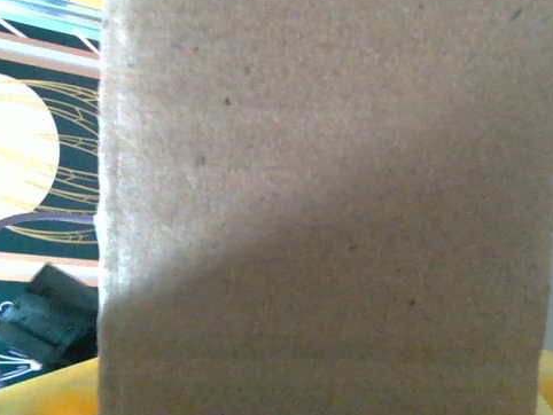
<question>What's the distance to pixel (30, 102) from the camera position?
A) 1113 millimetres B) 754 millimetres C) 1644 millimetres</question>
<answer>B)</answer>
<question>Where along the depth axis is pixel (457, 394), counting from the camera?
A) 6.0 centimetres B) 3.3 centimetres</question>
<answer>A)</answer>
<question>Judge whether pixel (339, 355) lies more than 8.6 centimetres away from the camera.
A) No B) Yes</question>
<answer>A)</answer>
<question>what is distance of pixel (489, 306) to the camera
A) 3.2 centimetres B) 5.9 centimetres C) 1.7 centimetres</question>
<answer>B)</answer>
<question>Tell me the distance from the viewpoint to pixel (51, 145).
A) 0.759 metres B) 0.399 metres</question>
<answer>A)</answer>
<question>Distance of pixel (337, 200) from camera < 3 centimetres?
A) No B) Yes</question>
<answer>A)</answer>
